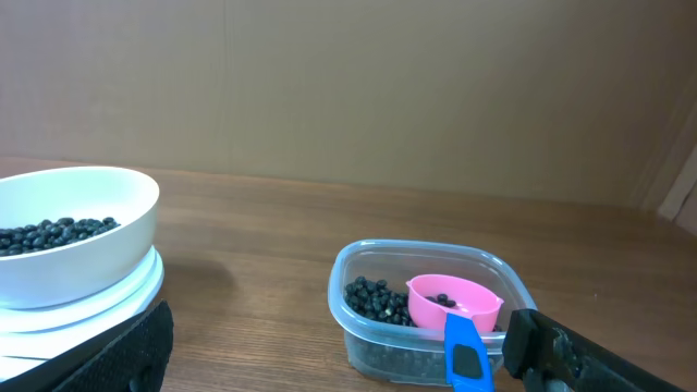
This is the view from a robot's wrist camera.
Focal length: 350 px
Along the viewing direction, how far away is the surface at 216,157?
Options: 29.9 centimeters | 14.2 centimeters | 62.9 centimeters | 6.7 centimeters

62.9 centimeters

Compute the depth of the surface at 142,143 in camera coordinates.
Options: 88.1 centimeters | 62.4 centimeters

62.4 centimeters

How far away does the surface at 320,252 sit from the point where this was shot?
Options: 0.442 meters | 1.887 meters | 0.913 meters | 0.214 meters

0.442 meters

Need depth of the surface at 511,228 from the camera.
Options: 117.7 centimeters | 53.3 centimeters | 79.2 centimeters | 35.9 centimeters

53.3 centimeters

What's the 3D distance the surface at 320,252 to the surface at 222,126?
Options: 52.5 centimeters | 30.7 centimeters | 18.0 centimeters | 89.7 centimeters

30.7 centimeters

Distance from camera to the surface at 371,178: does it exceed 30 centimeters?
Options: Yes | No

Yes

